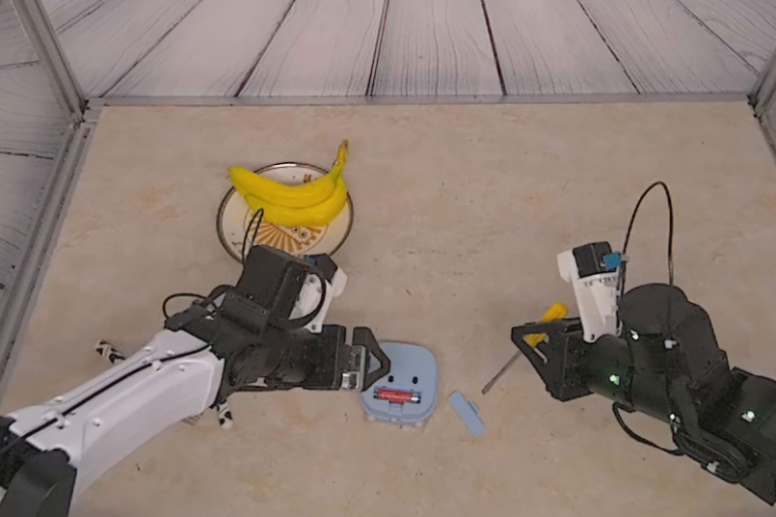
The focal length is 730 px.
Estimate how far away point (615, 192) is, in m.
1.117
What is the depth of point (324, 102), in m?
1.255
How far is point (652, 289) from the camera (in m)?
0.624
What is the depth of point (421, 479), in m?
0.845
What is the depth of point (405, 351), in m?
0.912
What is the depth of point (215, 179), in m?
1.126
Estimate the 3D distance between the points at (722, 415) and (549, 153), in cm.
62.5
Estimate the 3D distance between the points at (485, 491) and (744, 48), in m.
0.822
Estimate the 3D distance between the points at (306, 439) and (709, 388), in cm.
47.6
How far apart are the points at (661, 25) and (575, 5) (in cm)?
15.4
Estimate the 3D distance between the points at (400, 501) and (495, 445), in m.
0.129
